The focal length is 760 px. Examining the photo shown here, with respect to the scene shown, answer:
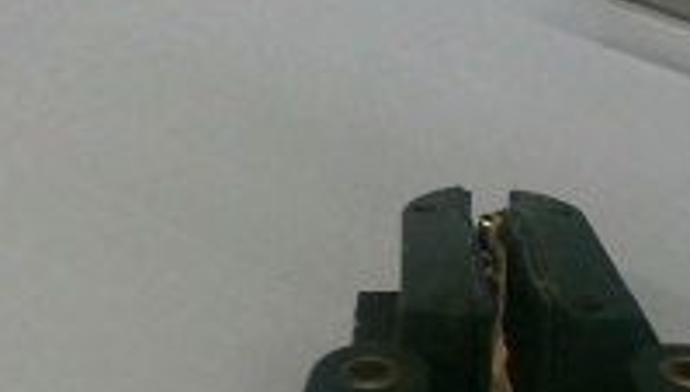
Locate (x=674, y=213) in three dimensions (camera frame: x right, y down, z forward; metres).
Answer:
(0.064, 0.003, 0.141)

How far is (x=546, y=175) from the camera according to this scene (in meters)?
0.15

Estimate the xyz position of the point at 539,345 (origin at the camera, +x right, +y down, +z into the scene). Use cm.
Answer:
(2.0, 1.6, 7.7)

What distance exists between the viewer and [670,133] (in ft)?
0.49

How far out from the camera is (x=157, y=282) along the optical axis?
0.478 ft

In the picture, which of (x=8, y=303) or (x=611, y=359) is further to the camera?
(x=8, y=303)

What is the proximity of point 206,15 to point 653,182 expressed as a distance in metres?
0.10

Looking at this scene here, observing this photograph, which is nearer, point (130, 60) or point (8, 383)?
point (8, 383)

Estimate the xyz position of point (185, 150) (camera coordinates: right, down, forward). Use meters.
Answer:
(-0.032, -0.009, 0.159)

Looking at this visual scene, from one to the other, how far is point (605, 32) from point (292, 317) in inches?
3.63

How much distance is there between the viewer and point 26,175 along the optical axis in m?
0.16

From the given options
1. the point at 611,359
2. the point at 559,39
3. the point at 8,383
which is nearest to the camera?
the point at 611,359

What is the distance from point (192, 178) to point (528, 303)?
9.1 cm

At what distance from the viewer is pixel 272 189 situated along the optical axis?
6.02 inches

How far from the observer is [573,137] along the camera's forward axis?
0.15 m

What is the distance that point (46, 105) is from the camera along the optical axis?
16.8 cm

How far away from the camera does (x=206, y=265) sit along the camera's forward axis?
0.15 metres

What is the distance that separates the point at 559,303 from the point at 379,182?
7.9 cm

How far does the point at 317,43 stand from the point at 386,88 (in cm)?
2.0

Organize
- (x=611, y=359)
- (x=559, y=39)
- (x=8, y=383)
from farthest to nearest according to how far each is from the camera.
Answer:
1. (x=559, y=39)
2. (x=8, y=383)
3. (x=611, y=359)

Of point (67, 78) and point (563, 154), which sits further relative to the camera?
point (67, 78)

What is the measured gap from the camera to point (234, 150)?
0.519 ft
